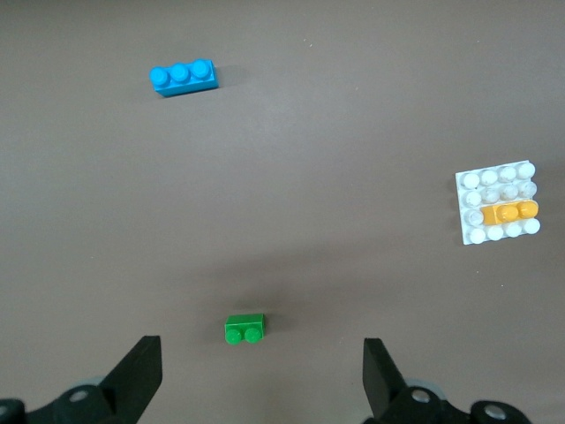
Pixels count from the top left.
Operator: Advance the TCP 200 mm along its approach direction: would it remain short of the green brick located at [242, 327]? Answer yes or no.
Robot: yes
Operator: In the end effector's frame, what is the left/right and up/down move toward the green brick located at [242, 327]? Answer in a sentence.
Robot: The gripper should go 61 mm to the left and 155 mm down.
